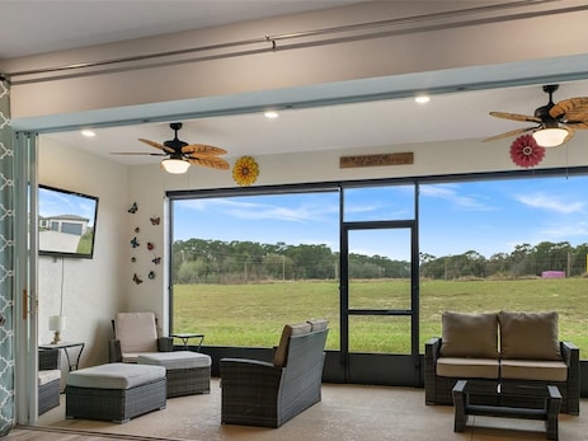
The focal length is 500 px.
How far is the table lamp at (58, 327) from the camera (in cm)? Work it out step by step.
Edge pixels: (57, 315), (57, 344)
True size: about 32.7 cm
Apparent size = 344 - 315 = 29 px
Distance = focal length * true size / apparent size = 500 * 32.7 / 29 = 563.8 cm
